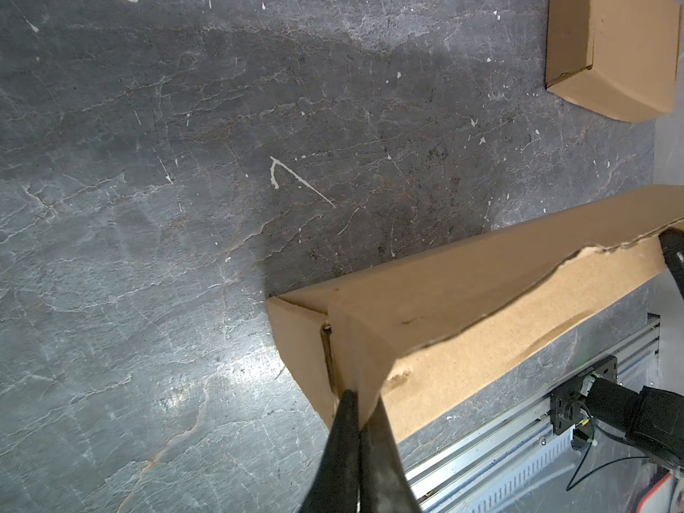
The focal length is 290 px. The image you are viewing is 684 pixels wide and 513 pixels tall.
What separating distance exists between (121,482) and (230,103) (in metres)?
0.276

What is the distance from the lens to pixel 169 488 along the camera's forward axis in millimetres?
242

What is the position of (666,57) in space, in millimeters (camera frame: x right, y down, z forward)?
(520, -297, 410)

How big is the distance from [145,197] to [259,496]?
0.839 ft

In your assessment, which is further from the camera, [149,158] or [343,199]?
[343,199]

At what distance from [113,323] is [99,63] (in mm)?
164

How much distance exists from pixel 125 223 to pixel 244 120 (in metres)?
0.111

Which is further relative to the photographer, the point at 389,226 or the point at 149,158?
the point at 389,226

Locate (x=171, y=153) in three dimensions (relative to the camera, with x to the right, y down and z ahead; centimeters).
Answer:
(-12.3, -7.1, 21.5)

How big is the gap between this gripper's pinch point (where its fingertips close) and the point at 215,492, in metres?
0.238

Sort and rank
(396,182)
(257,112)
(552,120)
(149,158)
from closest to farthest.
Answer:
1. (149,158)
2. (257,112)
3. (396,182)
4. (552,120)

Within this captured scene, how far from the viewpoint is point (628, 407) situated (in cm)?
42.0

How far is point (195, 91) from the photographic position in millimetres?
216

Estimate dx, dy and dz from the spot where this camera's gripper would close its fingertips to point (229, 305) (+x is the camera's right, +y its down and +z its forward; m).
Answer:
(-0.096, -0.010, 0.147)

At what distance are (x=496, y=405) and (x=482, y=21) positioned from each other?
0.465m

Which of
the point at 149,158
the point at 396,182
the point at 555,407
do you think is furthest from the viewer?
the point at 555,407

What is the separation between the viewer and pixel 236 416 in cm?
25.6

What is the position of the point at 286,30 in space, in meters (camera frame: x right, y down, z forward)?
(-0.046, -0.176, 0.235)

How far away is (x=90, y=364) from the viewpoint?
0.213 metres

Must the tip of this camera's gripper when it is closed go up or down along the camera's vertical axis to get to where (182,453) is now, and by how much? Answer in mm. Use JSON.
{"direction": "down", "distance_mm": 98}

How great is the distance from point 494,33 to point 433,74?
11.4 cm

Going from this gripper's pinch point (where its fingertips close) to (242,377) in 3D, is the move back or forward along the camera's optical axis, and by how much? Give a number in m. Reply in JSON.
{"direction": "forward", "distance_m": 0.158}

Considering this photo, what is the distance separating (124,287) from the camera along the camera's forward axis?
0.704 feet

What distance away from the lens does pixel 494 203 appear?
355 mm

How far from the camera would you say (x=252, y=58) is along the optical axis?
228 mm

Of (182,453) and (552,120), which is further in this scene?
(552,120)

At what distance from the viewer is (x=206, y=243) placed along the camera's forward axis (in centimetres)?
23.1
